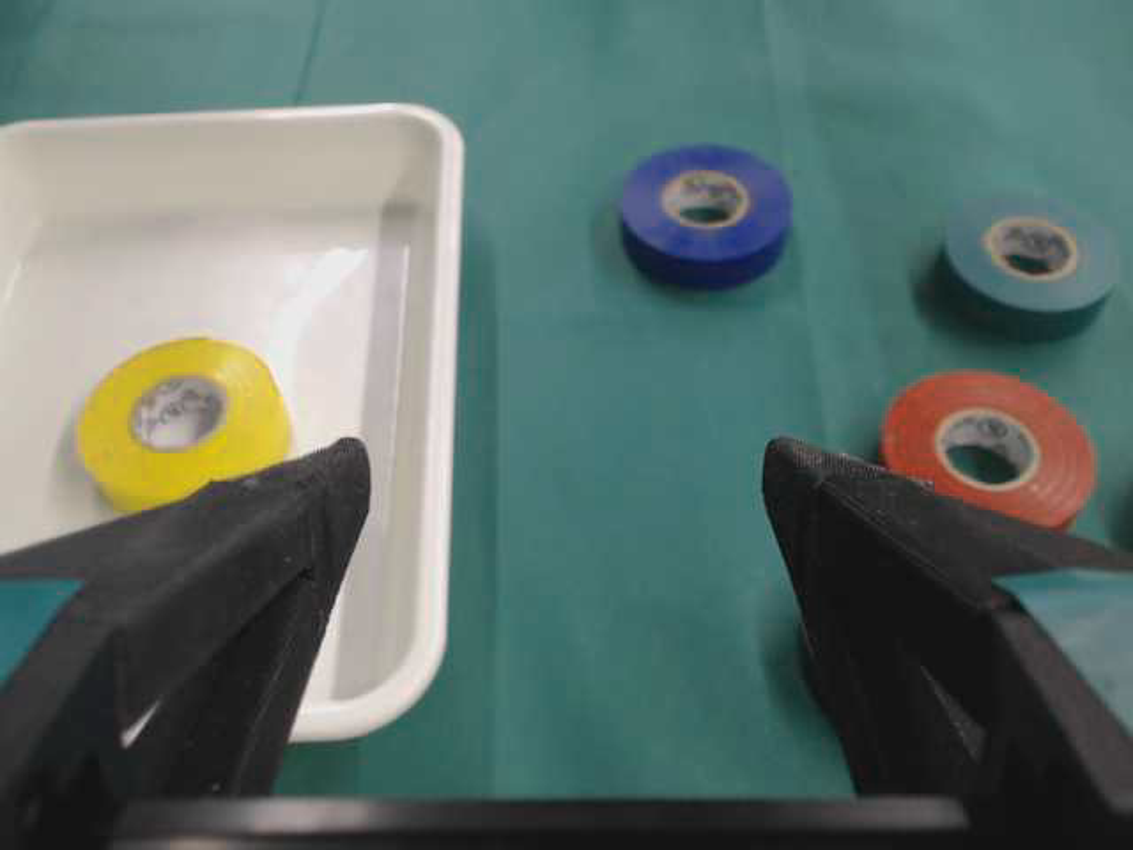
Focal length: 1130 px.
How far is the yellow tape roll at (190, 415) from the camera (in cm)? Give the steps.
Physical size ≈ 7.3 cm
Edge pixels: (80, 455), (272, 383)
Size in the image = √((272 - 80)² + (455 - 383)²) = 205 px
Depth = focal length × physical size / size in the image = 1130 × 7.3 / 205 = 40.2 cm
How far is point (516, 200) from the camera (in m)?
0.52
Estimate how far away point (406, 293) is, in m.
0.48
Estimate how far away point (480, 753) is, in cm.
36.0
